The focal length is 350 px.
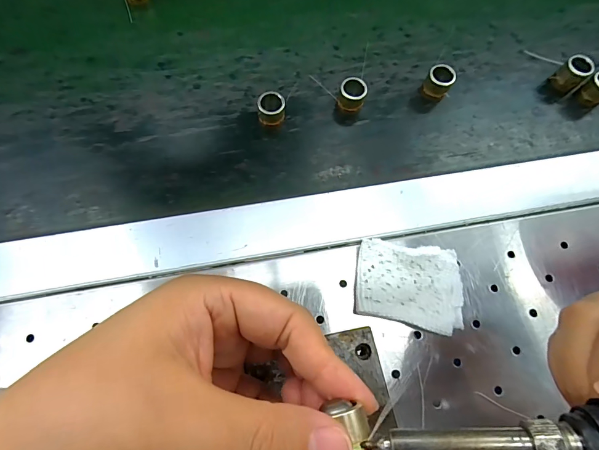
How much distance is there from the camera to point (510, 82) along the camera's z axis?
0.974ft

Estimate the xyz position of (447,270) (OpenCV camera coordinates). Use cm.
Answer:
(9.4, 2.9, 22.9)

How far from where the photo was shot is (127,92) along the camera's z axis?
0.266 meters

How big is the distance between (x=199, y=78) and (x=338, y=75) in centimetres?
11.2

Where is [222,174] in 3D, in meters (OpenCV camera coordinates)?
(-0.056, -0.037, 0.251)

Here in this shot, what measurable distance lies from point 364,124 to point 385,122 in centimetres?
1.6

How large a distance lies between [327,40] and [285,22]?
0.040 meters

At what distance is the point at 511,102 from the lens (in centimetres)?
29.0

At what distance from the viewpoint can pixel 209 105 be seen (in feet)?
0.885

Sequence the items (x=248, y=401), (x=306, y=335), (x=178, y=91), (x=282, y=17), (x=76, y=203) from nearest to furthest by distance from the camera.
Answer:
1. (x=248, y=401)
2. (x=306, y=335)
3. (x=76, y=203)
4. (x=178, y=91)
5. (x=282, y=17)

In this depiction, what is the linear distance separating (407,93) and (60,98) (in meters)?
0.272

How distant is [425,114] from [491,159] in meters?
0.059

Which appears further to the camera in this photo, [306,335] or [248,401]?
[306,335]

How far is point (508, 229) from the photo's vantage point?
0.249 meters

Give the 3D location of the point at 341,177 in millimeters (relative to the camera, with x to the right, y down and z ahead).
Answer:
(30, -35, 258)

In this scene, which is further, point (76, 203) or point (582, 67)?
point (582, 67)

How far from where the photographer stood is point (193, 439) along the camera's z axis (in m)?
0.102

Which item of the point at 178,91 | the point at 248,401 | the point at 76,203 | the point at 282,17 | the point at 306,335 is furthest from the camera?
the point at 282,17

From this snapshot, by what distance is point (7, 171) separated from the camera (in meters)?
0.232

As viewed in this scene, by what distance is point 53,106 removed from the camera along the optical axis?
258mm

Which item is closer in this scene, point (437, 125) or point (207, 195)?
point (207, 195)

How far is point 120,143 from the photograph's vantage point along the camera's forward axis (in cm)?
25.4

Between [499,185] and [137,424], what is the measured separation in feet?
1.174
